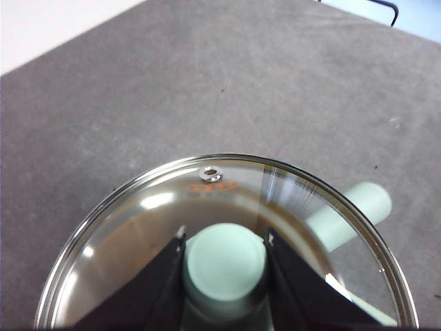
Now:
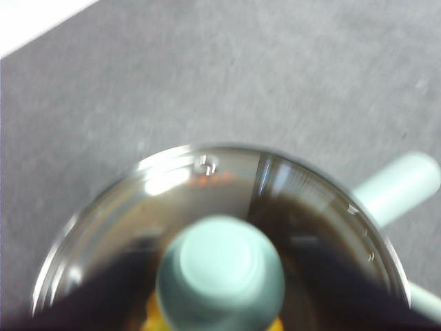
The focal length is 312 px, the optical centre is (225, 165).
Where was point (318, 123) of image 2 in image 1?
[299, 151]
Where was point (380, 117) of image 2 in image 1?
[355, 148]
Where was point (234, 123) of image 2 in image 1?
[221, 147]
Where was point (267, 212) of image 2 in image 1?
moved
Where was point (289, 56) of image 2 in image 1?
[275, 87]
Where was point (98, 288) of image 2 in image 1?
on the gripper
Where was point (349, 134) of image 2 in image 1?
[326, 162]
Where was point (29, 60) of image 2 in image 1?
[31, 77]
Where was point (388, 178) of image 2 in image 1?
hidden
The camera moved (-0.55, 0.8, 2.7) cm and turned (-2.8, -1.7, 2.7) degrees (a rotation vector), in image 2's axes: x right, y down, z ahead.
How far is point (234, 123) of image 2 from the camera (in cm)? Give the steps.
Match in image 1: (221, 147)
Lens distortion: small
Without the rotation = (221, 147) rotated by (2.8, 1.7, -2.7) degrees = (229, 132)
Disparity in y = 132 - 123 = 9 px, too small to triangulate
Estimated depth: about 38.1 cm
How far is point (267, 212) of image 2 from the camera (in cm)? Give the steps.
Match in image 1: it moved, so can't triangulate
Estimated depth: about 16.6 cm
